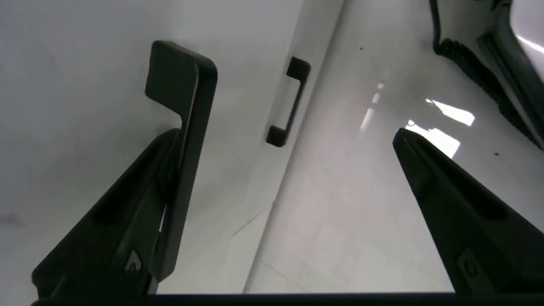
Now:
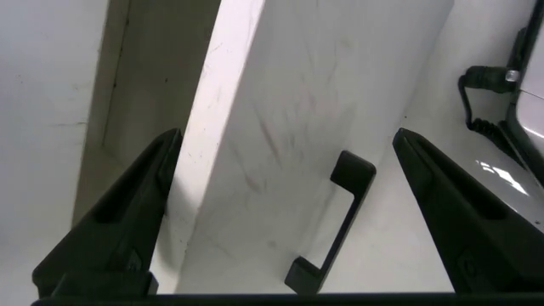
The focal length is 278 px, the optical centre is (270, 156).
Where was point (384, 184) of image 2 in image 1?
[340, 129]
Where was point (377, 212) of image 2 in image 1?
[334, 160]
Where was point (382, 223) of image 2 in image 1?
[340, 172]
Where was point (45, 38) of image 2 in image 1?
out of view
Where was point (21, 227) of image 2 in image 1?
out of view
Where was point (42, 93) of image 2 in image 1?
out of view
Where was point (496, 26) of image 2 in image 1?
out of view
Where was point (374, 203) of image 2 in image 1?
[330, 151]
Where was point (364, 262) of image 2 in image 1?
[322, 215]
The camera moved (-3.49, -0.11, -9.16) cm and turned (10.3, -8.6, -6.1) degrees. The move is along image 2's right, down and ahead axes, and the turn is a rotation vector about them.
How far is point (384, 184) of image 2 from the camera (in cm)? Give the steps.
In image 1: (340, 129)
Lens distortion: small
Corrected for the turn = (340, 129) rotated by (-10.3, 8.6, 6.1) degrees = (387, 189)
Disparity in y = 189 − 184 = 5 px, too small to triangulate
Estimated depth ≈ 54.2 cm
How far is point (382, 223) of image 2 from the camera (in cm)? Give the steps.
In image 1: (340, 172)
Lens distortion: small
Corrected for the turn = (340, 172) rotated by (-10.3, 8.6, 6.1) degrees = (384, 236)
Disparity in y = 236 − 223 = 13 px
Pixels from centre = 236 − 156 = 80 px
Depth = (focal length × move down − pixels from centre × move ahead) / disparity = (278 × (-0.11) − 80 × (-9.16)) / 13 = (-30.58 − (-732.8)) / 13 = 702.22 / 13 = 54.0 cm
